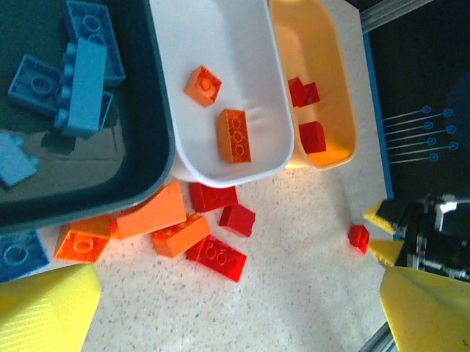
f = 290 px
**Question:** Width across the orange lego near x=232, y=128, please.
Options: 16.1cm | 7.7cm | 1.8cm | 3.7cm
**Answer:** 3.7cm

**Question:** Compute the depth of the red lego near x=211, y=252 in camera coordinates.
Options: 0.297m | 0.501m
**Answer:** 0.297m

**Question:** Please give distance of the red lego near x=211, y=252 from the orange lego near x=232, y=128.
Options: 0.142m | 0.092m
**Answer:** 0.142m

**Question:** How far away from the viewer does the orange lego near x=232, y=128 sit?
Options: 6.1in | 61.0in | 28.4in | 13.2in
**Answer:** 13.2in

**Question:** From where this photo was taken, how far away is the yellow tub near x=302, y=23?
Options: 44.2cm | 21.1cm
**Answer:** 44.2cm

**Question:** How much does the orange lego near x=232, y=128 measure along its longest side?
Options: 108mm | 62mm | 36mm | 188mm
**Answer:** 62mm

